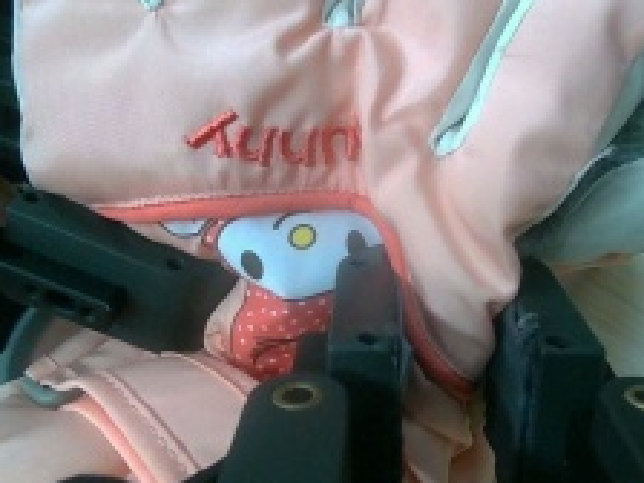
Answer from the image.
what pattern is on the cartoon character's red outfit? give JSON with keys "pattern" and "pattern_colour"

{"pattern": "polka dots", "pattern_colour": "white"}

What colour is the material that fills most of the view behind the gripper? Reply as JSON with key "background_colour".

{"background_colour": "pink"}

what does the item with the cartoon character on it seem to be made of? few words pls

Soft fabric, probably synthetic

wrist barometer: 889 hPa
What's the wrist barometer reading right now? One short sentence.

The wrist barometer reads 889 hPa.

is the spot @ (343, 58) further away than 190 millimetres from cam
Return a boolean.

False

